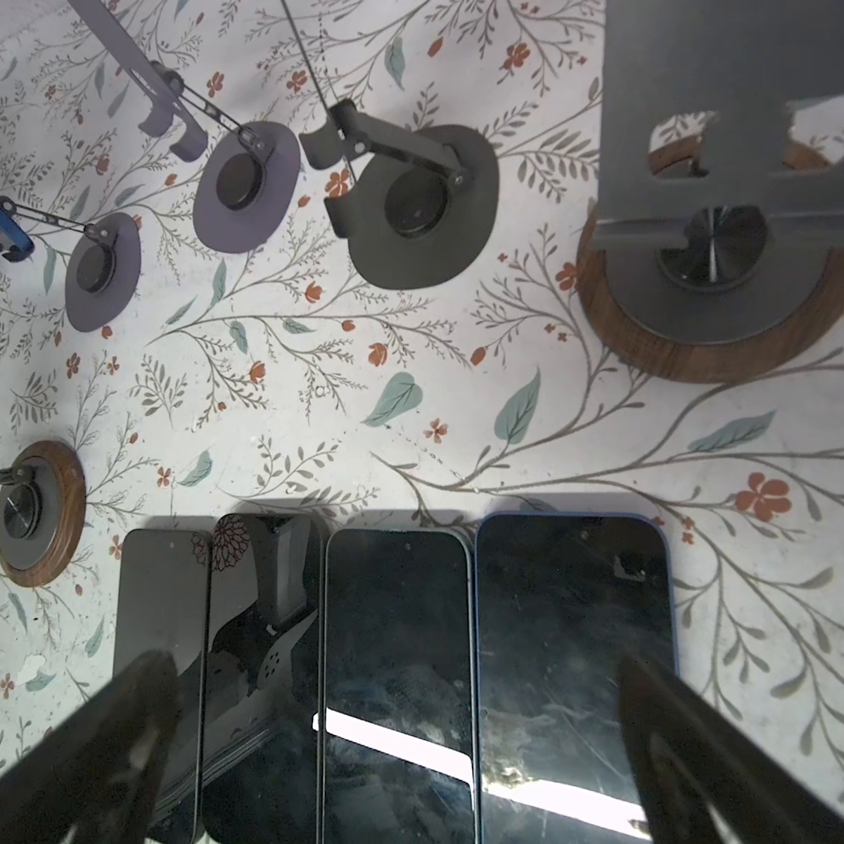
Input: From the end effector's own viewpoint, up or down to point at the phone @ column 396, row 713?
Output: Down
Input: In gripper-forward terms, how far away is the phone @ column 396, row 713 from the tips?
Output: ~65 mm
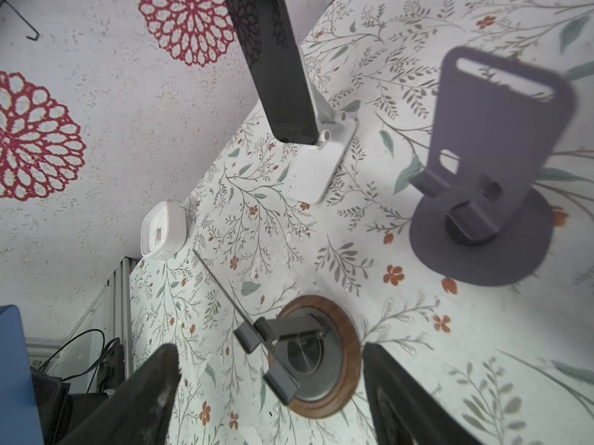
Input: In gripper-forward terms, how far away is the white stand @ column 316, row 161 from the tips?
Output: ~249 mm
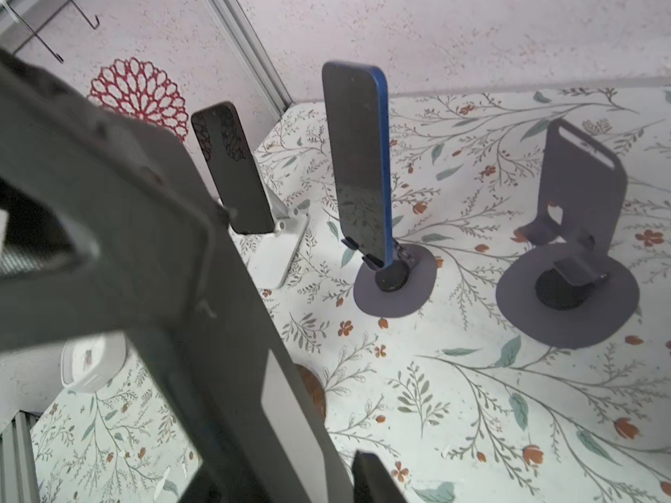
Input: In gripper-forward terms, how far away is the blue-edged phone @ column 355, row 83 from the tips?
Output: ~202 mm
